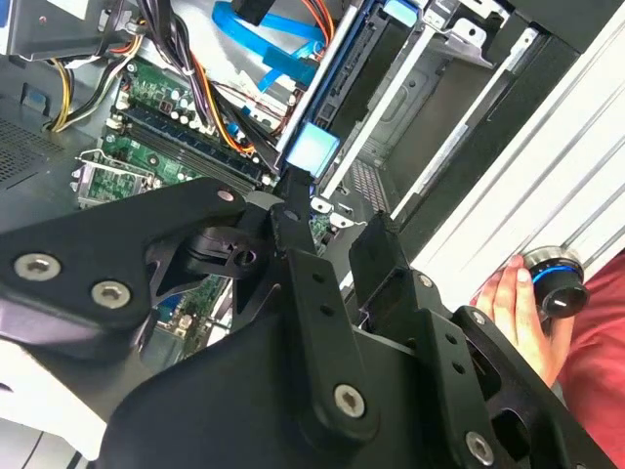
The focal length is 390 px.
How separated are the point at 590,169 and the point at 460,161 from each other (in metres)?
0.270

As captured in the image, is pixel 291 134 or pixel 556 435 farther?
pixel 291 134

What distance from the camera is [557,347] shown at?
1.486 feet

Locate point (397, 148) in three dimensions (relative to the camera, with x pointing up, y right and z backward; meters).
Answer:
(0.080, 0.083, -0.367)

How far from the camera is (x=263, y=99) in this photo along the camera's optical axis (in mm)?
303

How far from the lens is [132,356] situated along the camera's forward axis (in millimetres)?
68

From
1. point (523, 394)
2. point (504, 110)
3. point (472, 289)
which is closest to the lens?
point (523, 394)

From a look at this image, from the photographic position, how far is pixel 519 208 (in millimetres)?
409

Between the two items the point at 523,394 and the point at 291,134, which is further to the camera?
the point at 291,134

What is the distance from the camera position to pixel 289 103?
0.290 m

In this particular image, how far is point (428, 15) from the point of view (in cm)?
19.0

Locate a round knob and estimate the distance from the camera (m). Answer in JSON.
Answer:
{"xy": [551, 277], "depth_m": 0.408}

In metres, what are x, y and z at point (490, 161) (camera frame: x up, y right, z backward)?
(0.038, 0.096, -0.206)

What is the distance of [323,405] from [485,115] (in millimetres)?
185

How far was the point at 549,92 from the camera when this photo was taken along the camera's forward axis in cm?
18.8

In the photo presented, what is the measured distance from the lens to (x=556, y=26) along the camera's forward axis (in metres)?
0.175

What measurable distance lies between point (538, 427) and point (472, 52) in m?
0.190

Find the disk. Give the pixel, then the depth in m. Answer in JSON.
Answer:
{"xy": [312, 148], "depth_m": 0.224}

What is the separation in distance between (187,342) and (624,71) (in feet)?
1.657
